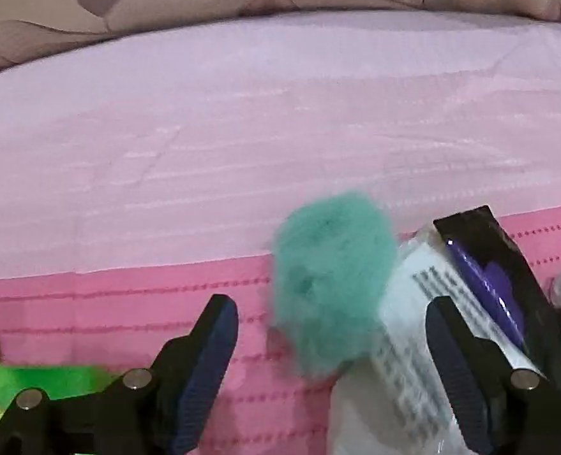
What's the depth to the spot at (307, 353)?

Depth: 15.6 centimetres.

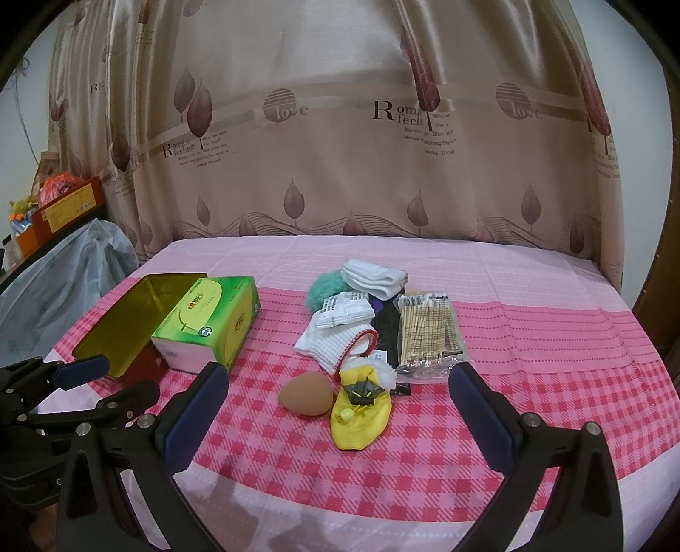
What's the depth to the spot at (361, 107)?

Depth: 42.2 centimetres.

